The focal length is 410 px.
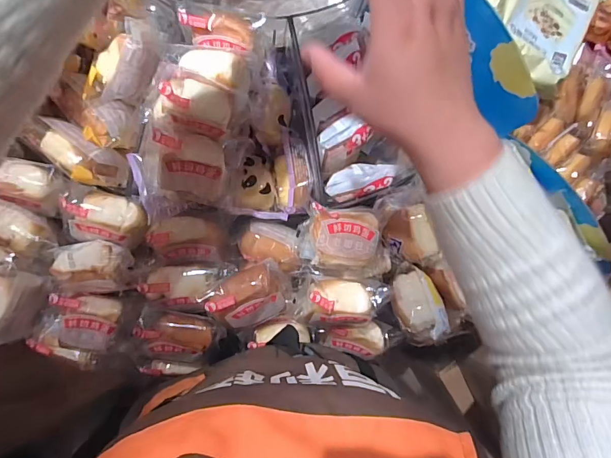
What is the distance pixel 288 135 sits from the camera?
0.552 m

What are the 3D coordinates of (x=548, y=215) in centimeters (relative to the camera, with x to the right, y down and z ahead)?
(17.7, -1.0, 29.2)

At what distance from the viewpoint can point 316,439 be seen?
266 mm

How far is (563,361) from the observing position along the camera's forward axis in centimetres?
29.7

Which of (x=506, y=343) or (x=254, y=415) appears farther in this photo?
(x=506, y=343)

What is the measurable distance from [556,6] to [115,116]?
0.551 meters

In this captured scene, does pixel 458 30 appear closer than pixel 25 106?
No

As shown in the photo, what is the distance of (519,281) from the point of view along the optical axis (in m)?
0.293

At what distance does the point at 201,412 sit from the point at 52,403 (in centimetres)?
92.0

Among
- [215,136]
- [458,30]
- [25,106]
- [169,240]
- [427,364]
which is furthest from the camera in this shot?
[427,364]

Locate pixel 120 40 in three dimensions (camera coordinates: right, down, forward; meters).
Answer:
(-0.213, -0.217, 0.476)

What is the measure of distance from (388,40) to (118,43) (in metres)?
0.357

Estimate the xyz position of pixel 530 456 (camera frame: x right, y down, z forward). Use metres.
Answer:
(0.157, 0.159, 0.277)

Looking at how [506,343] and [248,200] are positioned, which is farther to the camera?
[248,200]

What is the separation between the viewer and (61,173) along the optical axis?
1.695 feet

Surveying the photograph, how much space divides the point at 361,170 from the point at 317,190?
2.88 inches

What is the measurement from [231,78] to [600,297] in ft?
1.377

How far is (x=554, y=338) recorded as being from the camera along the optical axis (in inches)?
11.61

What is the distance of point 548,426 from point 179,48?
53.1cm

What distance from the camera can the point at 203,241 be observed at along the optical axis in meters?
0.534

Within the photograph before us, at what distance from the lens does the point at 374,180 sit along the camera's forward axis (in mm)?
571

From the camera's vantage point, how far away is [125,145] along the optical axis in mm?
545

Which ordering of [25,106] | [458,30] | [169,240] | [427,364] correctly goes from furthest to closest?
[427,364]
[169,240]
[458,30]
[25,106]
